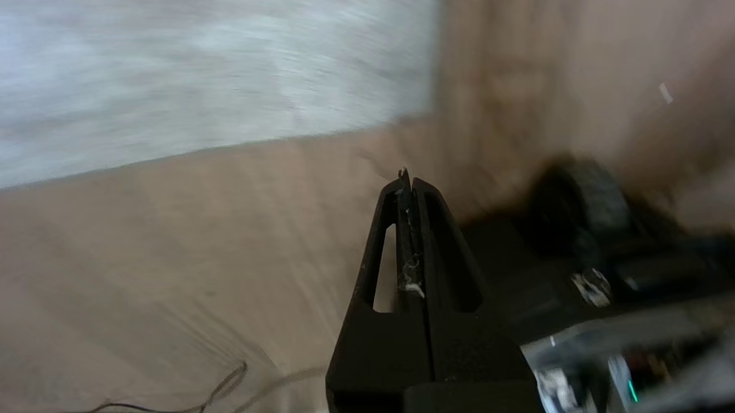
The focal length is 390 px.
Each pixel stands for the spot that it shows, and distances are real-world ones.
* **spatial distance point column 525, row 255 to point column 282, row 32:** 15.0 inches.
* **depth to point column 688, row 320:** 13.9 inches.
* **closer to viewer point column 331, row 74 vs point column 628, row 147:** Point column 331, row 74.
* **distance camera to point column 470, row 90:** 17.7 inches.
